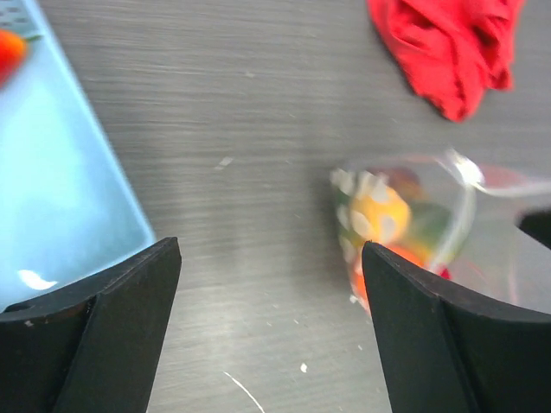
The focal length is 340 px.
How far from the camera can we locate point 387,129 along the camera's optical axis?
485 millimetres

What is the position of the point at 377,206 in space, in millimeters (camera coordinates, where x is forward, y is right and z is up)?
(311, 94, 0)

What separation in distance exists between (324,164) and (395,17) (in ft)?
0.762

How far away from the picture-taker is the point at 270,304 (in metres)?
0.413

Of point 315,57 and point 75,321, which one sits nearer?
point 75,321

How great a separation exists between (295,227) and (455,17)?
14.09 inches

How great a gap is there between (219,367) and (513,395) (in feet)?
1.242

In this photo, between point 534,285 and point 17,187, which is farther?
point 534,285

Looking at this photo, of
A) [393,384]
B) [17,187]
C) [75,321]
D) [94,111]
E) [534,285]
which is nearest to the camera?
[75,321]

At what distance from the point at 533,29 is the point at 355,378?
0.649 metres

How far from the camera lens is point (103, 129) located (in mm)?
384

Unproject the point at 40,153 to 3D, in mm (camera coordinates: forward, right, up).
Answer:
(363, -255, 58)

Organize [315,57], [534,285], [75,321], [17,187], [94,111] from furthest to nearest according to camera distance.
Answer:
[534,285] > [315,57] > [94,111] > [17,187] > [75,321]

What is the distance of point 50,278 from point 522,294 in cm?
64.3

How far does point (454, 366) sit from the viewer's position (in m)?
0.073

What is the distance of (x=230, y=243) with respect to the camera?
1.339 ft

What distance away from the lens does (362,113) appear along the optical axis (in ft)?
1.563

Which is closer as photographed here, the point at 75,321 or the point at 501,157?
the point at 75,321

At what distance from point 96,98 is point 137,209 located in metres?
0.136

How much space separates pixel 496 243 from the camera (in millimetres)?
515

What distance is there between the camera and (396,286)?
0.108 meters

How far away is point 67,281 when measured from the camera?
14.03 inches

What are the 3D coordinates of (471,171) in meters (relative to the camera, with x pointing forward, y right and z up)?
(0.203, 0.118, 0.021)
